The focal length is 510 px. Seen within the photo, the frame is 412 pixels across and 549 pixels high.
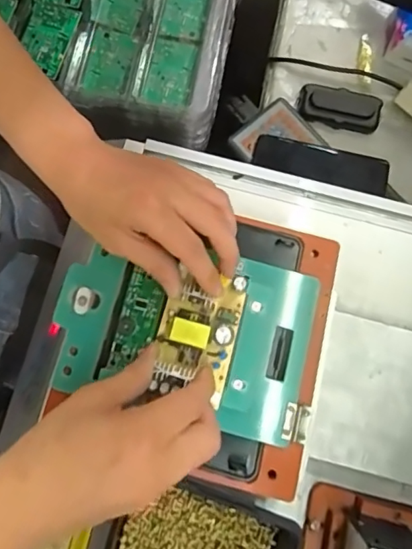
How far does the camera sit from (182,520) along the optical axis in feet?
1.492

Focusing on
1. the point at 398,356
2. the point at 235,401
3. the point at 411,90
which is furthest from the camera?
the point at 411,90

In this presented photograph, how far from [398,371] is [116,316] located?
248 millimetres

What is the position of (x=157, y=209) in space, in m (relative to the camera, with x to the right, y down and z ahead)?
(-0.034, -0.048, 0.362)

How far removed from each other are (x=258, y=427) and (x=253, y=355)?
0.051 m

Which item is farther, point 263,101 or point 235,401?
point 263,101

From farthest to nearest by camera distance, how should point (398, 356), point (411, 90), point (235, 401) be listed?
point (411, 90) → point (398, 356) → point (235, 401)

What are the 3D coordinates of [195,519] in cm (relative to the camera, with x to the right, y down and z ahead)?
(-0.8, 18.2, 45.6)

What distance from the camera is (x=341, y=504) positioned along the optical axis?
0.485 meters

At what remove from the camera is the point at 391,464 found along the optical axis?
47.1cm

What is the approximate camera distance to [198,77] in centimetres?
63.3

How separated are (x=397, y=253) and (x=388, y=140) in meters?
0.218

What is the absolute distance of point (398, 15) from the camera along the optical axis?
2.035ft

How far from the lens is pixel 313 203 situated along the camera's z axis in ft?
1.651

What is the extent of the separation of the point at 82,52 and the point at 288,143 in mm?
294

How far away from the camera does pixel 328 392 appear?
472 mm

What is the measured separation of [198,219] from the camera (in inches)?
14.95

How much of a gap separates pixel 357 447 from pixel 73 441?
9.79 inches

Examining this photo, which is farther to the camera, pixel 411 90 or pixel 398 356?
pixel 411 90

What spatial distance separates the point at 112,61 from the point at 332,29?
312mm

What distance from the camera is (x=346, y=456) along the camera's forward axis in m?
0.471

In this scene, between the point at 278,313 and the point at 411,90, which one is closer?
the point at 278,313

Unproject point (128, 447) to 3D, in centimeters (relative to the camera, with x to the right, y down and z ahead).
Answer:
(-4.6, 9.7, 33.7)
